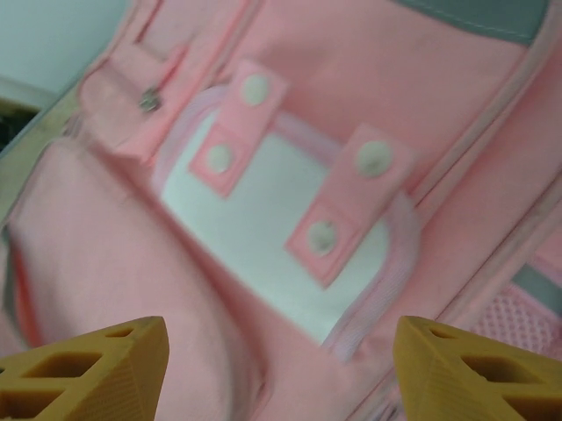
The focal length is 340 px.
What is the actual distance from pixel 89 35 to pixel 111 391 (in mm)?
539

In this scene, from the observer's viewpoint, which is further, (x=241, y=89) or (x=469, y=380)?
(x=241, y=89)

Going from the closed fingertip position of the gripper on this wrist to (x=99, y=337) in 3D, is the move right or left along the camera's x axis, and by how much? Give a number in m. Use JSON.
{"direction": "left", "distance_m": 0.043}

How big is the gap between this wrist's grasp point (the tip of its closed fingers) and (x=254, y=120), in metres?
0.09

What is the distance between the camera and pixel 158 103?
18.4 centimetres

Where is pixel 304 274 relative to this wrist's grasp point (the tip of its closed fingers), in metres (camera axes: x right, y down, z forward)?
(0.007, -0.011, 0.036)

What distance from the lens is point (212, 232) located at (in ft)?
0.50

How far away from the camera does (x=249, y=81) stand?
0.462 ft

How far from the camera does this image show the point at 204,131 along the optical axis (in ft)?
0.51

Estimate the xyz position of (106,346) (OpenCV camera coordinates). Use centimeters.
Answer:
(-3.8, 3.0, 7.3)

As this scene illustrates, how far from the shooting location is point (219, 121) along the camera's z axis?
5.88 inches

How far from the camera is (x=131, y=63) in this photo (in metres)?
0.21

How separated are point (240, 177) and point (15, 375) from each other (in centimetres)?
9.8

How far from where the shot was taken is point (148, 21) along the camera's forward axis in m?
0.21

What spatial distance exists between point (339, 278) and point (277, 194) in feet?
0.13

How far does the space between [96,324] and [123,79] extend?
5.85 inches

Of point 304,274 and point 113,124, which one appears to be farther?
point 113,124

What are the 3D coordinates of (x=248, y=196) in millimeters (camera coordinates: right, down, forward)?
(-14, -5, 143)

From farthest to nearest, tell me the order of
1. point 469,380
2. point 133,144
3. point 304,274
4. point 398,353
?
point 133,144, point 304,274, point 398,353, point 469,380

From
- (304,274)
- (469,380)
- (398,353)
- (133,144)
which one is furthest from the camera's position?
(133,144)

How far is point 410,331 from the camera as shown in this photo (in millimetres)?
84

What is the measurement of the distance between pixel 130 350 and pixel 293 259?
70mm

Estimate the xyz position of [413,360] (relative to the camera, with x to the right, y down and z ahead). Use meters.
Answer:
(0.032, 0.037, 0.083)

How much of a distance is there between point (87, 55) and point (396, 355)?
581 mm

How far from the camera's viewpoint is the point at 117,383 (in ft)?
0.22

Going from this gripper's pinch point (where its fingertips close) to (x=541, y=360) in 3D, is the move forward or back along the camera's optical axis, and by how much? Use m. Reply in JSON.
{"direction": "back", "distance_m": 0.025}
